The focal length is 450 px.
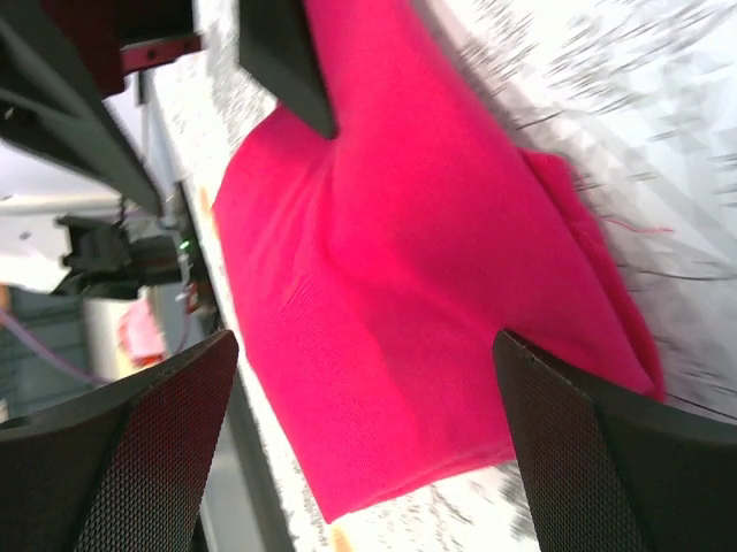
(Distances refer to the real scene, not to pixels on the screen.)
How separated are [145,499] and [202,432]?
0.093ft

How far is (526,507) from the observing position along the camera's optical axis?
0.161 meters

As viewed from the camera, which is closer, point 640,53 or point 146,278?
point 640,53

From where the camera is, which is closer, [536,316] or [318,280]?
[536,316]

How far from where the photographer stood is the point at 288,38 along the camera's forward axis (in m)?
0.203

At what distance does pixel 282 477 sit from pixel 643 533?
373 mm

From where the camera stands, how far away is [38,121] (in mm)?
177

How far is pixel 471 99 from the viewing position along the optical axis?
14.8 cm

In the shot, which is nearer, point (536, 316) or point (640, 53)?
point (640, 53)

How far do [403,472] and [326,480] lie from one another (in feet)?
0.194

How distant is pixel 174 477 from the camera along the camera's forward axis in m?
0.101

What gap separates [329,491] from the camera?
0.745 ft

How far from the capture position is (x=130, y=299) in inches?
20.23

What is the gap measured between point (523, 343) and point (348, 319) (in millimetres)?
90

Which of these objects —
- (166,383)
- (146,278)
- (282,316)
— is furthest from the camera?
(146,278)

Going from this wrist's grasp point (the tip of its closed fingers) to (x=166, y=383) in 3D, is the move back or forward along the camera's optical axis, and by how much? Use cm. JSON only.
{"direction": "back", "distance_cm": 5.1}

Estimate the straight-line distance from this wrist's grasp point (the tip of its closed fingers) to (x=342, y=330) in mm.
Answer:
56

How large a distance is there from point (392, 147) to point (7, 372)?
8.636 ft

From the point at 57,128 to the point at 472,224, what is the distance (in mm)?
162

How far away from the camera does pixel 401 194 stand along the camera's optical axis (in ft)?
0.557

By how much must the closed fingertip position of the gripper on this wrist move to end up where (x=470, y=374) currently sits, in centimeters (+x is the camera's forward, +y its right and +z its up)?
(1.1, 3.7, -1.4)

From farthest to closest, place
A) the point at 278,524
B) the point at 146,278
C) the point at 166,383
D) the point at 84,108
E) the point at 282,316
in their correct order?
the point at 146,278
the point at 278,524
the point at 282,316
the point at 84,108
the point at 166,383

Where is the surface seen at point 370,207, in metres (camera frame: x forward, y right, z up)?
(0.182, 0.001, 0.030)

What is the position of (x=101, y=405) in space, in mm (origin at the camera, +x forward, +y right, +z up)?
(84, -50, -23)

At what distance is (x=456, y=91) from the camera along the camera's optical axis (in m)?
0.149

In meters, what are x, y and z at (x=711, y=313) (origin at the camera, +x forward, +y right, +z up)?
(0.104, 0.080, -0.008)

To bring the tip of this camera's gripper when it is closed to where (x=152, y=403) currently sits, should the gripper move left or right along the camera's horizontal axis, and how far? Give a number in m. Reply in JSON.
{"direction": "left", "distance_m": 0.042}
